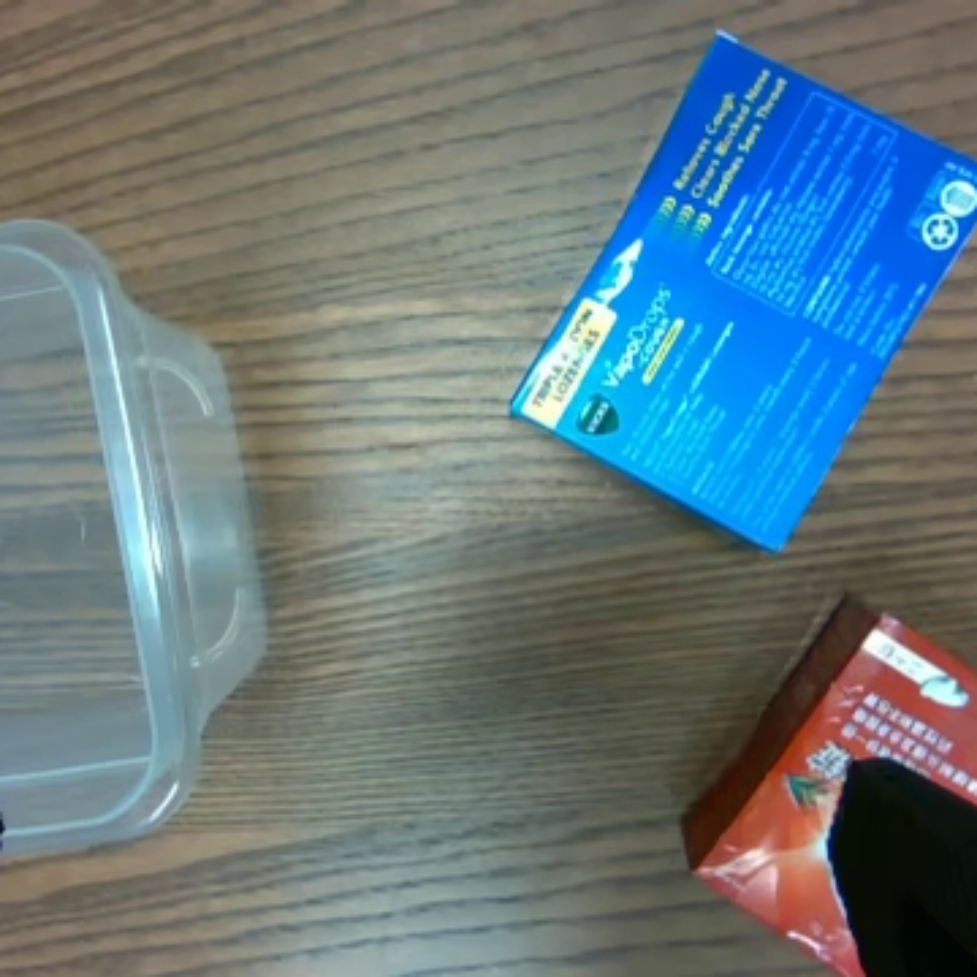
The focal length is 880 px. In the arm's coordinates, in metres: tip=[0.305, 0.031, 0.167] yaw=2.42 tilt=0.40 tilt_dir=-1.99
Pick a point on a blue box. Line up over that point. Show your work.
Blue box: pixel (804, 213)
Going straight down, the gripper lands at: (477, 572)
Offset right in the picture: about 0.086 m
Offset up in the picture: about 0.099 m
Picture right, in the arm's axes = (cos(yaw), sin(yaw)) = (cos(2.42), sin(2.42)) = (-0.751, 0.661)
Picture up, in the arm's axes = (-sin(yaw), cos(yaw)) = (-0.661, -0.751)
Move = offset right * picture right + offset up * picture up = 0.086 * (-0.751, 0.661) + 0.099 * (-0.661, -0.751) = (-0.130, -0.018) m
Goal = tip + move = (0.305, 0.031) + (-0.130, -0.018) = (0.175, 0.013) m
Distance to move = sqrt((-0.130)^2 + (-0.018)^2) = 0.131 m
Lined up already (within 0.02 m)? 0.131 >= 0.02, so no
